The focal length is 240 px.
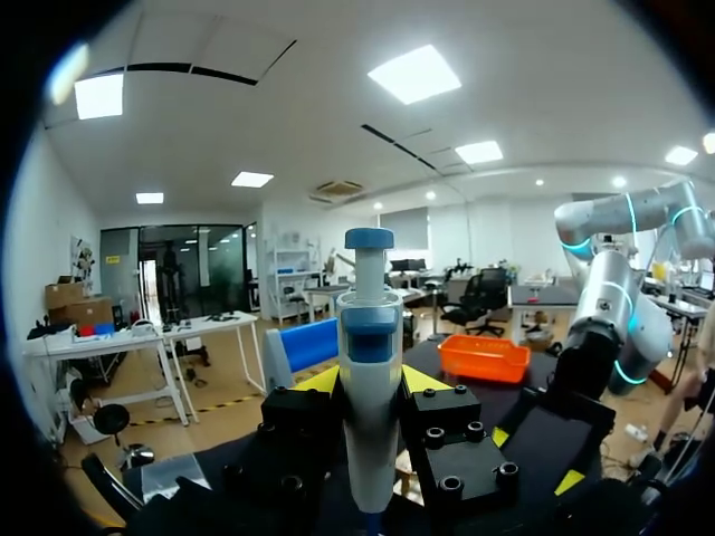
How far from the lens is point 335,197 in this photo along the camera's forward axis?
16.307 feet

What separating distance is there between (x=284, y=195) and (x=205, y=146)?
2575mm

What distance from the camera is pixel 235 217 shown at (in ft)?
17.538

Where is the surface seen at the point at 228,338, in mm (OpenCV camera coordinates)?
(-2347, 1009, 3404)

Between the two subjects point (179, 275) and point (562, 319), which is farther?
point (562, 319)

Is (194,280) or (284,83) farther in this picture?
(194,280)

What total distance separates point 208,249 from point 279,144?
380.8 cm

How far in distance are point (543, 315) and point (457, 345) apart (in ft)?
11.461

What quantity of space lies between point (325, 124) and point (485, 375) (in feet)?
8.602

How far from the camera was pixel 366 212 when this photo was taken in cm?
617.7

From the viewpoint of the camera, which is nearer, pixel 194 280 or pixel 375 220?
pixel 194 280

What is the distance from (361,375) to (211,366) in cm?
309.5

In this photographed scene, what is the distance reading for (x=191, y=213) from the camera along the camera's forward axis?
441.9cm

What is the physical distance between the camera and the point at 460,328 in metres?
3.324

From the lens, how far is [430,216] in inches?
227.46

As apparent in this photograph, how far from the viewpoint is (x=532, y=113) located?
1.568 meters

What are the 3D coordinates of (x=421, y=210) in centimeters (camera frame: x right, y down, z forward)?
(139.2, -178.3, 590.0)

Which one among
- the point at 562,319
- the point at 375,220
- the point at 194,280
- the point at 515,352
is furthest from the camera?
the point at 375,220

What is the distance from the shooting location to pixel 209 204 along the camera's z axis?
4266 mm

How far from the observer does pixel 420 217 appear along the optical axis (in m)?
5.947

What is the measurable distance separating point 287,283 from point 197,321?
3.314 metres

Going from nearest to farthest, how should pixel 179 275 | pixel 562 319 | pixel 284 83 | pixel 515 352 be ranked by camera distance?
pixel 515 352 < pixel 284 83 < pixel 179 275 < pixel 562 319

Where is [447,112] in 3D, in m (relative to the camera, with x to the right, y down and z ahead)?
(0.815, -1.719, 1.902)
